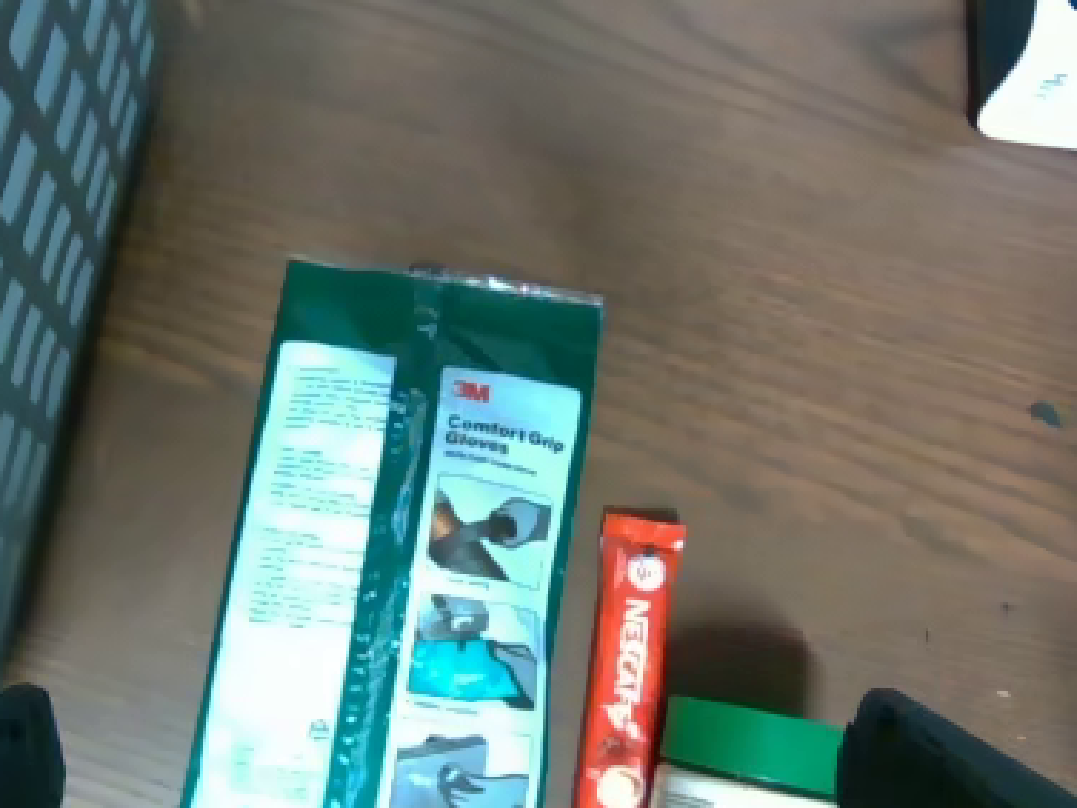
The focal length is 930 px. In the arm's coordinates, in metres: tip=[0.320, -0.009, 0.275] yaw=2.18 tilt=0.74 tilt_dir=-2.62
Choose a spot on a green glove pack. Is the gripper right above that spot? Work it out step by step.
Green glove pack: pixel (392, 609)
Where the gripper would land: (383, 695)
Gap right in the image ≈ 0.003 m
Gap up in the image ≈ 0.032 m
Image right, in the arm's axes = (cos(yaw), sin(yaw)) = (cos(2.18), sin(2.18)) = (-0.572, 0.820)
Image up, in the arm's axes = (-sin(yaw), cos(yaw)) = (-0.820, -0.572)
Move = gap right × image right + gap up × image up = 0.003 × (-0.572, 0.820) + 0.032 × (-0.820, -0.572) = (-0.028, -0.016) m
Goal = tip + move = (0.320, -0.009) + (-0.028, -0.016) = (0.292, -0.025) m
Distance to move = √((-0.028)² + (-0.016)²) = 0.032 m
Lined up (within 0.02 m)? 0.032 ≥ 0.02, so no
